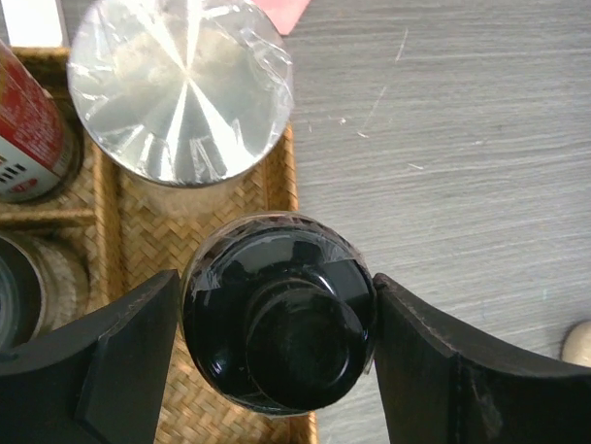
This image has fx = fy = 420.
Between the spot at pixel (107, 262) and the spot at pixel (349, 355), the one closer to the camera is the spot at pixel (349, 355).
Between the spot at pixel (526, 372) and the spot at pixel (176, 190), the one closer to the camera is the spot at pixel (526, 372).
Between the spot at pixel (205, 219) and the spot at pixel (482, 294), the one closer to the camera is the spot at pixel (205, 219).
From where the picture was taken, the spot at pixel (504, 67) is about 13.9 inches away.
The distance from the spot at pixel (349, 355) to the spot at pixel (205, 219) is 7.6 inches.
